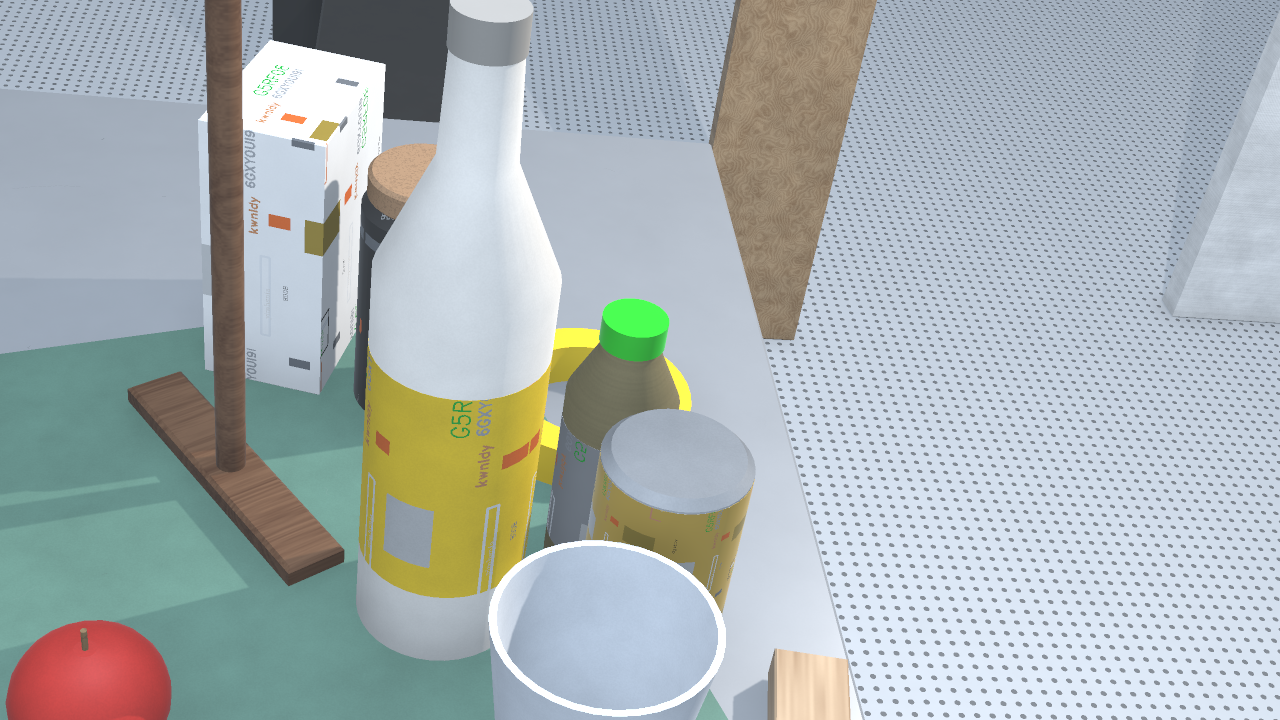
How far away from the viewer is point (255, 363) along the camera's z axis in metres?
0.843

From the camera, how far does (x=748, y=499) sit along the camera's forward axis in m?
0.658

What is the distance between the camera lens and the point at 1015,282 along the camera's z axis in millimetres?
2714

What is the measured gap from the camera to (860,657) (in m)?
1.946

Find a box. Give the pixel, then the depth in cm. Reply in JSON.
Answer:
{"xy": [299, 208], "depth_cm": 78.2}

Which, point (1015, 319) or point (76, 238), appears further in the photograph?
point (1015, 319)

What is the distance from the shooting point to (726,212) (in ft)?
3.505

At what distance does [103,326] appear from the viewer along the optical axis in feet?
2.865

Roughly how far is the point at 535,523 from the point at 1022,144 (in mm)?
2542

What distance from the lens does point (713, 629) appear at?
23.90 inches

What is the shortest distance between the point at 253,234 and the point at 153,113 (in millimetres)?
320

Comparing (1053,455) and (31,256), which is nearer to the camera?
(31,256)

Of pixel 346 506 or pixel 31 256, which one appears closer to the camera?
pixel 346 506

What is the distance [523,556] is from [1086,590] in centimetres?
155.1

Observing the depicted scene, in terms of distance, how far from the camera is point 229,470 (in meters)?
0.772

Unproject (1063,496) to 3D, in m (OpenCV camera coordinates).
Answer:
(0.607, 0.196, 2.258)

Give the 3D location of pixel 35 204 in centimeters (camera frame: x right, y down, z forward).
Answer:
(-36.8, -9.5, 96.0)

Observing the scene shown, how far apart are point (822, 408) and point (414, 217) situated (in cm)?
178.6
